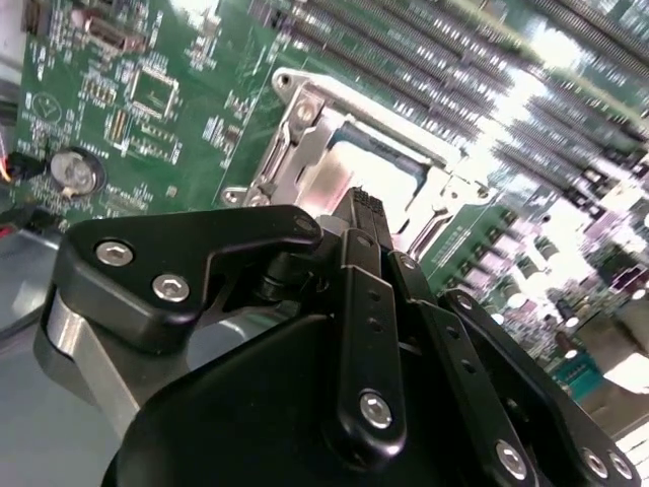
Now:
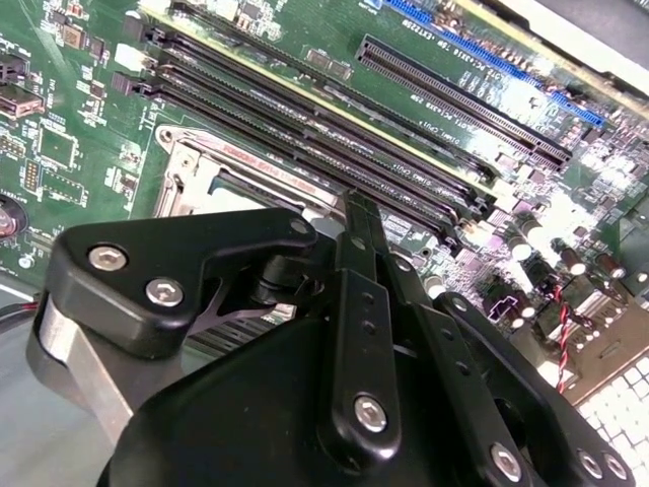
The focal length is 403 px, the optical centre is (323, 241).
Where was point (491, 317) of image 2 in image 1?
[613, 286]
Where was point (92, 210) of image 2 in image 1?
[183, 167]
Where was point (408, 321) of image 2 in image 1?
on the gripper
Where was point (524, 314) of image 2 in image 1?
[647, 285]
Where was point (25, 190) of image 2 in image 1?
[109, 142]
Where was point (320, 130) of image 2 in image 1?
[462, 78]
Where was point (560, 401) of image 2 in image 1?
on the gripper
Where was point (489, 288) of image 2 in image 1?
[605, 258]
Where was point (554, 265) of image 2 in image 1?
out of view
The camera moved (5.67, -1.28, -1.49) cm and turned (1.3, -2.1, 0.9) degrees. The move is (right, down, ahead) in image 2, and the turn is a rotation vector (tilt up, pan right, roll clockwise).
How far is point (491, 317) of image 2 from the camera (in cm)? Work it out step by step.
In image 1: (613, 286)
Lens distortion: small
Without the rotation = (613, 286) rotated by (-1.3, 2.1, -0.9) degrees = (638, 292)
Disparity in x = 638 − 491 = 147 px
Pixels from centre = 638 − 323 = 315 px
Depth = (focal length × move right − pixels from centre × move ahead) ÷ disparity = (403 × 5.67 − 315 × (-1.49)) ÷ 147 = (2285.01 − (-469.35)) ÷ 147 = 2754.36 ÷ 147 = 18.7 cm
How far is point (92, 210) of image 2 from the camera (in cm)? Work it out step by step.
In image 1: (183, 167)
Lens distortion: small
Without the rotation = (183, 167) rotated by (-1.3, 2.1, -0.9) degrees = (199, 179)
Disparity in x = 199 − 92 = 107 px
Pixels from centre = 199 − 323 = -124 px
Depth = (focal length × move right − pixels from centre × move ahead) ÷ disparity = (403 × 5.67 − (-124) × (-1.49)) ÷ 107 = (2285.01 − 184.76) ÷ 107 = 2100.25 ÷ 107 = 19.6 cm
